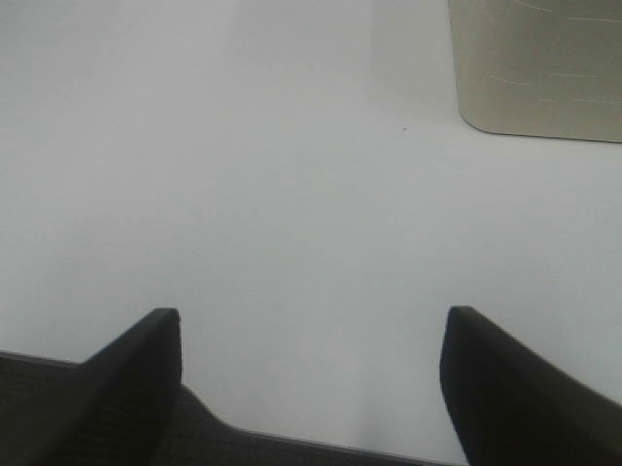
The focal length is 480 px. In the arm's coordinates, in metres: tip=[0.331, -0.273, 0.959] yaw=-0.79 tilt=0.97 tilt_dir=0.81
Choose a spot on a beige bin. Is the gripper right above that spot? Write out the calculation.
Beige bin: at (538, 62)
Where the gripper would land: below the image
Error right in the image ≈ 0.176 m
Error up in the image ≈ 0.270 m
Image right, in the arm's axes = (cos(yaw), sin(yaw)) = (cos(-0.79), sin(-0.79)) = (0.704, -0.710)
Image up, in the arm's axes = (-sin(yaw), cos(yaw)) = (0.710, 0.704)
Move = error right · image right + error up · image up = 0.176 · (0.704, -0.710) + 0.270 · (0.710, 0.704) = (0.316, 0.065) m
Target = tip + move = (0.331, -0.273) + (0.316, 0.065) = (0.647, -0.208) m
Distance to move = √(0.316² + 0.065²) = 0.323 m
Lined up (within 0.02 m)? 0.323 ≥ 0.02, so no
